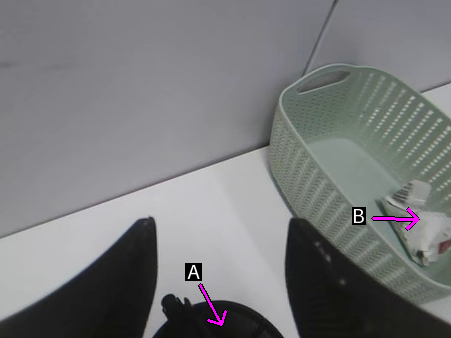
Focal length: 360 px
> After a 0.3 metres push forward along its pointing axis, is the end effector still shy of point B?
no
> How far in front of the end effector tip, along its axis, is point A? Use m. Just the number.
0.055
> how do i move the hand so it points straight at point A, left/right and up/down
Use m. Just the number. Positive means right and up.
[+0.001, -0.093]
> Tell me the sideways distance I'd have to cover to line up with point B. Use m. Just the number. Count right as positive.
+0.181
